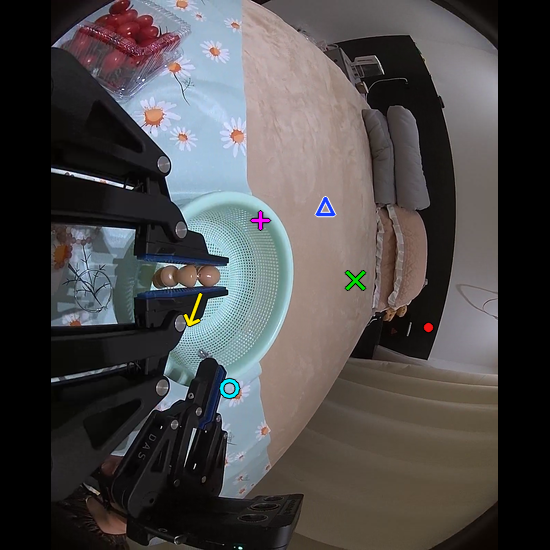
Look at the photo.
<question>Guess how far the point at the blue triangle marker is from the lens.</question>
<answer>Maybe 0.519 metres.</answer>
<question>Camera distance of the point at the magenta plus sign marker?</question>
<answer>It's about 0.237 metres away.</answer>
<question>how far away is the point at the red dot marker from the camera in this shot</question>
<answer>Maybe 1.454 metres.</answer>
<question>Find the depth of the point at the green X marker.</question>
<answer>About 0.835 metres from the camera.</answer>
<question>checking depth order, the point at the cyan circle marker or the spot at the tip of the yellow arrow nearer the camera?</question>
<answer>Looks like the spot at the tip of the yellow arrow.</answer>
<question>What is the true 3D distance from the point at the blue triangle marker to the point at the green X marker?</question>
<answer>Approximately 0.426 metres.</answer>
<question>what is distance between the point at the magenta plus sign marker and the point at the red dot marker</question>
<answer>I get 1.905 metres.</answer>
